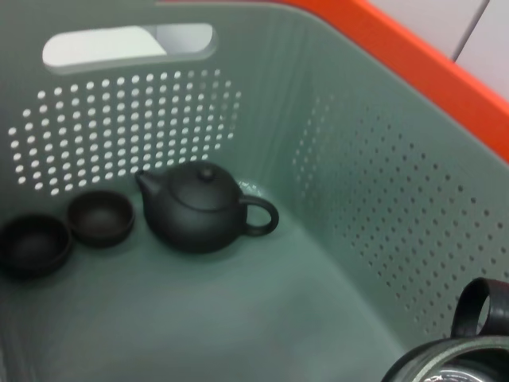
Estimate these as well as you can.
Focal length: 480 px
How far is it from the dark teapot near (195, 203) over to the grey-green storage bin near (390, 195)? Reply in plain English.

They're about 136 mm apart.

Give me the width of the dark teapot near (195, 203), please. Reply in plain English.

About 85 mm across.

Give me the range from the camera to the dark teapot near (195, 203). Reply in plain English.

I'd estimate 346 mm.

